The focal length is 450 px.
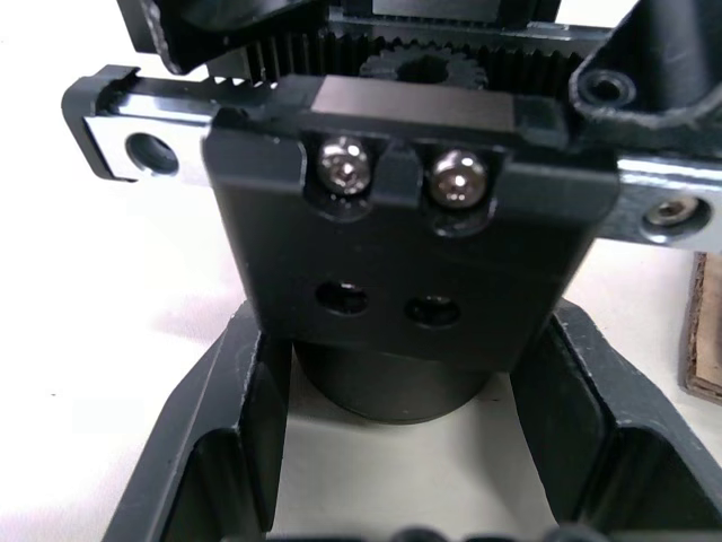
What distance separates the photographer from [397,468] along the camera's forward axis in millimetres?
83

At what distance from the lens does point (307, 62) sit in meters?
0.063

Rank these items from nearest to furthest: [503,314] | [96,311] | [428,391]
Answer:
[503,314], [428,391], [96,311]

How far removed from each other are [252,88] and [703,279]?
11.5 cm

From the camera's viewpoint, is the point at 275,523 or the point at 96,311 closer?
the point at 275,523

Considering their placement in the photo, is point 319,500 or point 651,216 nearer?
point 651,216

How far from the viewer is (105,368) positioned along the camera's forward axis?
0.309ft

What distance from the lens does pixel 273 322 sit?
6.2 cm

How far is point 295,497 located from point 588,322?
6.0 cm

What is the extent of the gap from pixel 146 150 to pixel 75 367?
5.9 cm

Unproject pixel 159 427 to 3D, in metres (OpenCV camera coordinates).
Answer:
(-0.027, 0.021, 0.059)

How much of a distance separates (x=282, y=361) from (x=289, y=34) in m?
0.051

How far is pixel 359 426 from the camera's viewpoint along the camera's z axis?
8.8cm

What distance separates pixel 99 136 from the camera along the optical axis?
6.1 centimetres

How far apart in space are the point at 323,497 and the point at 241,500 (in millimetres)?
23

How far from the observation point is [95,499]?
79 millimetres

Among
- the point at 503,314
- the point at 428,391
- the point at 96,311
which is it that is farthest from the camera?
the point at 96,311

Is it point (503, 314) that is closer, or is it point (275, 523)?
point (503, 314)

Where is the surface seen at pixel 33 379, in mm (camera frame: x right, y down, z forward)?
(-70, 23, 93)

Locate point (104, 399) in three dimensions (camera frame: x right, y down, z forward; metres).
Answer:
(-0.053, 0.027, 0.090)

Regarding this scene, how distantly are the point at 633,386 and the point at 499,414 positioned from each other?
0.111 feet

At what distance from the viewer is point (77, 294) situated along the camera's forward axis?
0.107m

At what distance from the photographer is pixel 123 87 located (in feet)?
0.199
